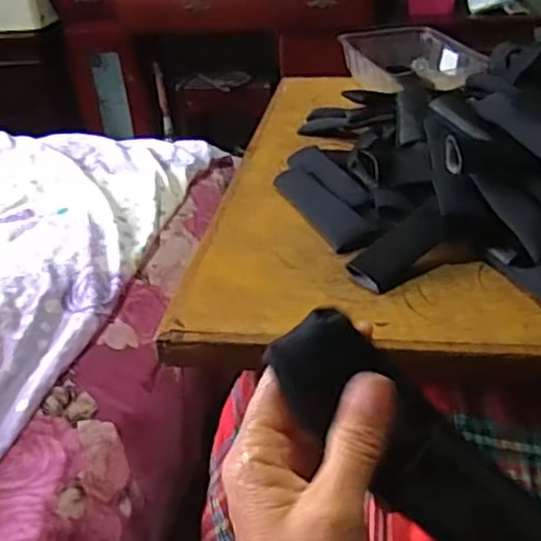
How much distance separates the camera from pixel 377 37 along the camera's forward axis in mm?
1144

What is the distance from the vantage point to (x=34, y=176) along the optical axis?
3.761 ft

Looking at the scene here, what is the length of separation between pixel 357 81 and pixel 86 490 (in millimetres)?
772

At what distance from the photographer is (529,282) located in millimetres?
574

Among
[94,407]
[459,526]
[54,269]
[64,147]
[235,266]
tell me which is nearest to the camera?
[459,526]

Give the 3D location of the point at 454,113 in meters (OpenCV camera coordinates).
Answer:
(0.197, -0.168, 0.690)

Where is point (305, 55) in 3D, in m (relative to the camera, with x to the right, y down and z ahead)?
(0.110, -0.663, 2.010)

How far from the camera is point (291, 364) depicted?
0.28m

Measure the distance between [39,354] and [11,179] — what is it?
0.48 meters

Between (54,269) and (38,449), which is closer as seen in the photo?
(38,449)

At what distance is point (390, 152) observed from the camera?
29.06 inches

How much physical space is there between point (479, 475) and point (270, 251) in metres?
0.42

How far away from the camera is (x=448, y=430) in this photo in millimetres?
277

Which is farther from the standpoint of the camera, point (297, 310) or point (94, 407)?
point (94, 407)

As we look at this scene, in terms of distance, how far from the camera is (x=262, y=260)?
662 mm

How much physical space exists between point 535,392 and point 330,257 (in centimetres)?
22.8

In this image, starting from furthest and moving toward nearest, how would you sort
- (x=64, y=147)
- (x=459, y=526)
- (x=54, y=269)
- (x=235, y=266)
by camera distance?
(x=64, y=147), (x=54, y=269), (x=235, y=266), (x=459, y=526)

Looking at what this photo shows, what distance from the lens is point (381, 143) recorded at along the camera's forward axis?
2.521 feet

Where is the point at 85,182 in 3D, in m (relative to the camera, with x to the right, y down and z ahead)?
(-0.303, -0.146, 1.105)

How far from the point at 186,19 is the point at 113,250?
4.553ft

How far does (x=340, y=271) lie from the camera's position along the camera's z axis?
633mm

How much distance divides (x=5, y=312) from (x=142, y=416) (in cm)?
19.9

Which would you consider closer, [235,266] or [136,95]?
[235,266]
